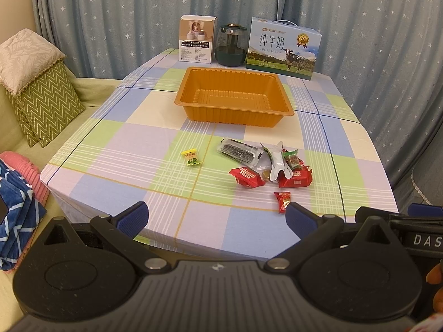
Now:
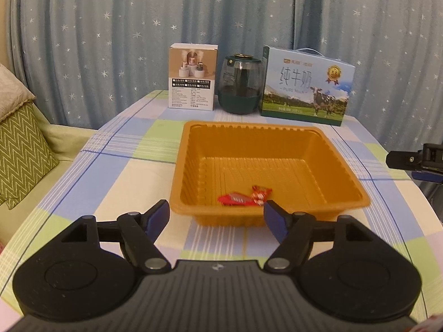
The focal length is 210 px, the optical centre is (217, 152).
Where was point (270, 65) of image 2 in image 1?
[252, 32]
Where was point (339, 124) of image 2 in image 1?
[309, 79]
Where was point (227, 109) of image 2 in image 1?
[221, 63]
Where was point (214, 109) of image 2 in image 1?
[212, 62]
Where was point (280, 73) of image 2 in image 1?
[260, 38]
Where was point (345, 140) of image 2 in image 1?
[308, 89]
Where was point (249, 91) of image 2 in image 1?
[237, 50]
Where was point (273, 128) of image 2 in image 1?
[243, 72]
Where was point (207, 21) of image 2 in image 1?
out of view
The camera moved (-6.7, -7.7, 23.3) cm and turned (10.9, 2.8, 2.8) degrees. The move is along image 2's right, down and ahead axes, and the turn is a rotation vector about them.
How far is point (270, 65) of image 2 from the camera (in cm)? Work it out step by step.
Match in image 1: (252, 32)
Lens distortion: too large to triangulate
Depth by eye ≈ 51.8 cm
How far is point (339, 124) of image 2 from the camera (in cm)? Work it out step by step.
Match in image 1: (309, 79)
Lens distortion: too large to triangulate
Depth by eye ≈ 58.3 cm
